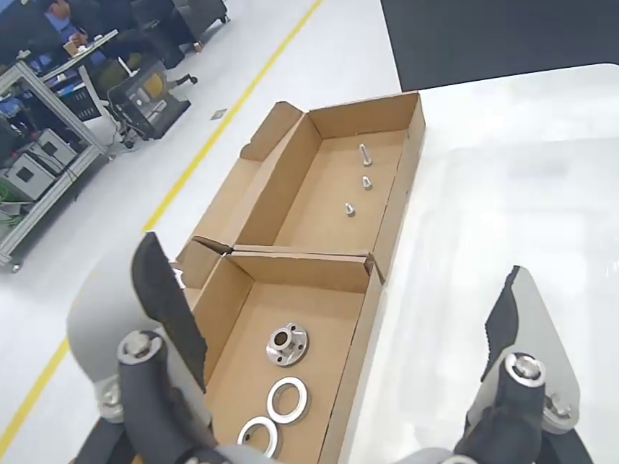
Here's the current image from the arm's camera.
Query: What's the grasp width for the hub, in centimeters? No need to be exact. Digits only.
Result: 5
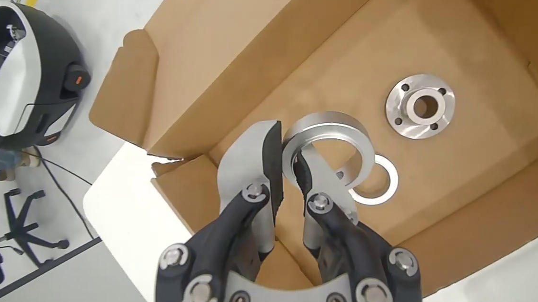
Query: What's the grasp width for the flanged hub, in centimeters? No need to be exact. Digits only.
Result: 6
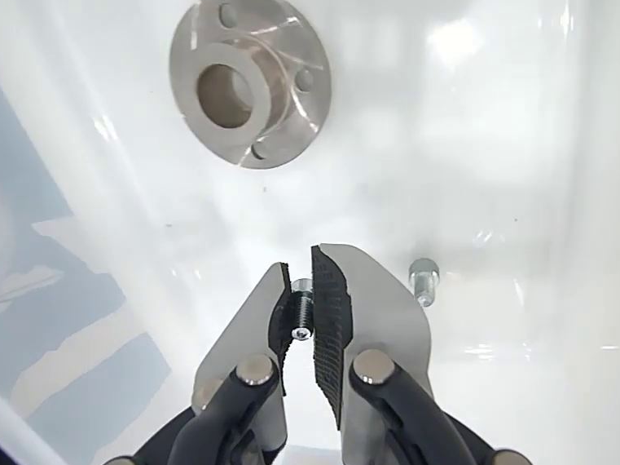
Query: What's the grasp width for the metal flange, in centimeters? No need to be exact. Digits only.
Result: 5
